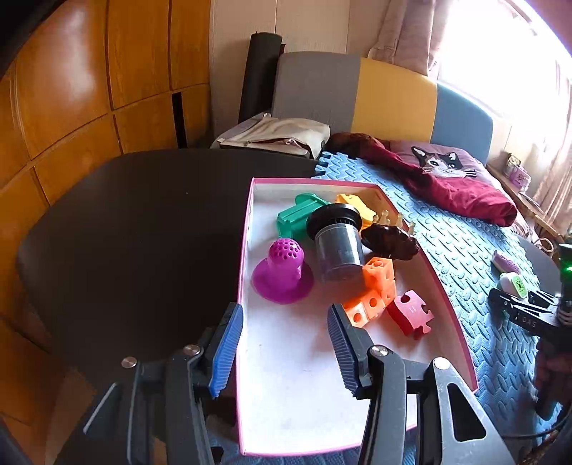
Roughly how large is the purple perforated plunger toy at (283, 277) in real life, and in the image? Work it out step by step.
True size ≈ 5.4 cm
Edges: (268, 299), (303, 250)
Size in pixels = sqrt((303 - 268)^2 + (299 - 250)^2) = 60 px
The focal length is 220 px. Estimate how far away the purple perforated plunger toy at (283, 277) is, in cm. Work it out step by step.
Depth = focal length * true size / size in pixels = 220 * 5.4 / 60 = 19.8 cm
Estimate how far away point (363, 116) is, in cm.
78.5
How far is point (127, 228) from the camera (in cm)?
28.4
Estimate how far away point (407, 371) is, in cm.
6.7
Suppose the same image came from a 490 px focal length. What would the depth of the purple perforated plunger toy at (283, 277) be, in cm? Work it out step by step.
Depth = focal length * true size / size in pixels = 490 * 5.4 / 60 = 44.1 cm
